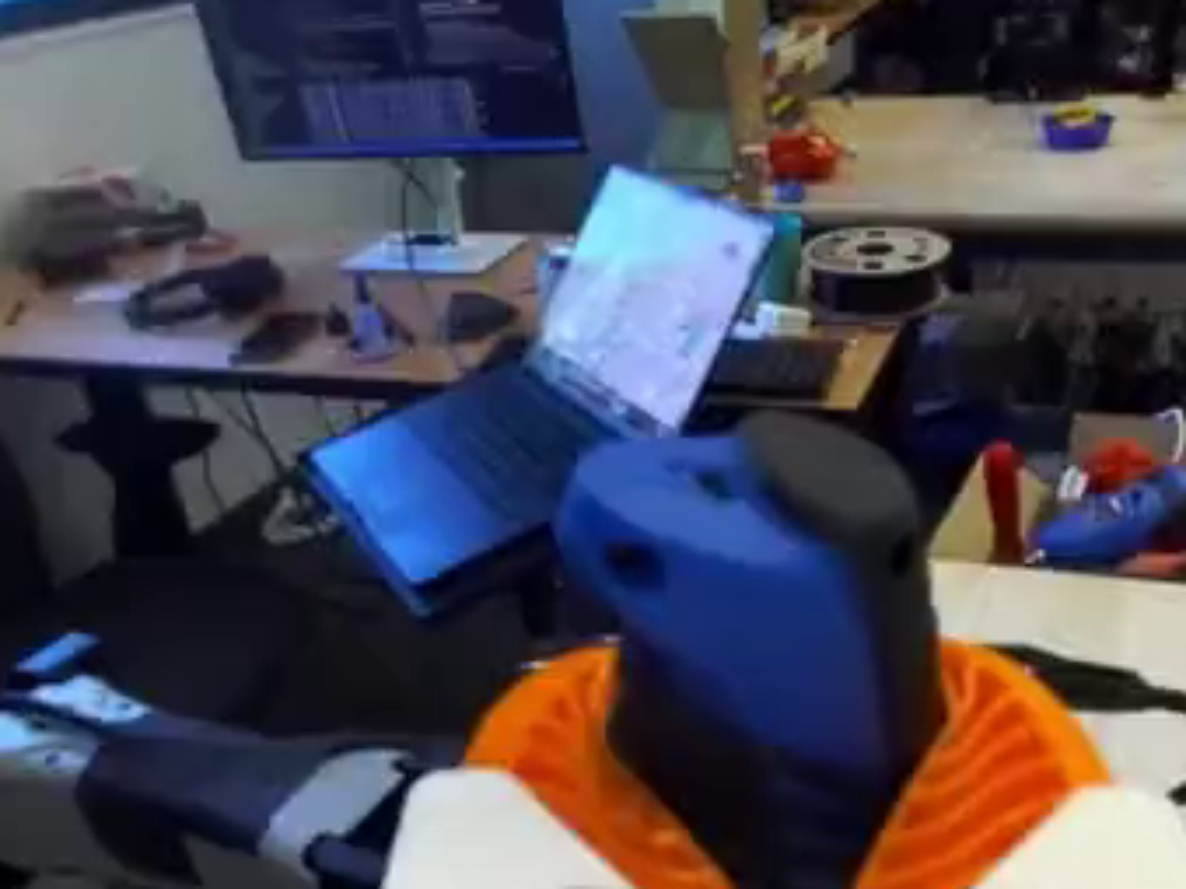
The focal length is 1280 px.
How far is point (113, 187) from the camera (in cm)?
223.2
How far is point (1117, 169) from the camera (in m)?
2.118
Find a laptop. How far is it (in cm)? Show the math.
Position in the image: (439, 484)
Endpoints: (370, 559), (740, 211)
Span in the image = sqrt((740 - 370)^2 + (559 - 211)^2) = 508 px
Real span: about 42.3 cm
Distance from the camera = focal length * real span / span in the image = 1280 * 42.3 / 508 = 106.6 cm
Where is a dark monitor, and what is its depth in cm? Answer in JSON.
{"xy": [390, 61], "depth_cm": 183.4}
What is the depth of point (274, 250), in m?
2.095
